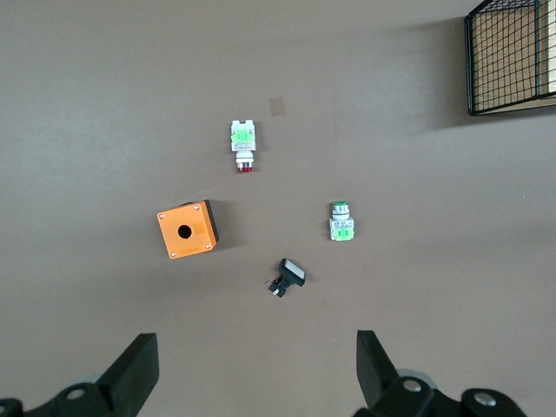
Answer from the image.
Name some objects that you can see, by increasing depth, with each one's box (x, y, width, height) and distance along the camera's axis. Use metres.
black wire basket: [465, 0, 91, 116]; 0.456 m
orange box: [157, 200, 62, 59]; 0.537 m
black plastic part: [279, 258, 26, 29]; 0.570 m
black plastic part: [268, 276, 23, 22]; 0.586 m

